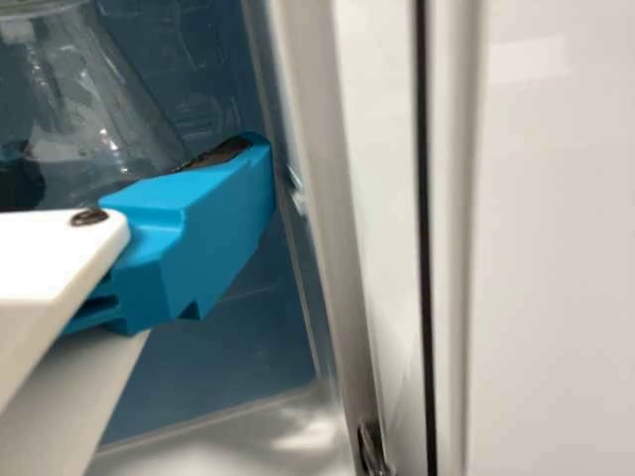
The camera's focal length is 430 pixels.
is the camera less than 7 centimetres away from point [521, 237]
No.
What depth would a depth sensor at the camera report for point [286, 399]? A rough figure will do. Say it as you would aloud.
Twenty-eight centimetres.
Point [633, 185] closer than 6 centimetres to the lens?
No.
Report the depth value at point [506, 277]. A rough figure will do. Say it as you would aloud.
Eleven centimetres.
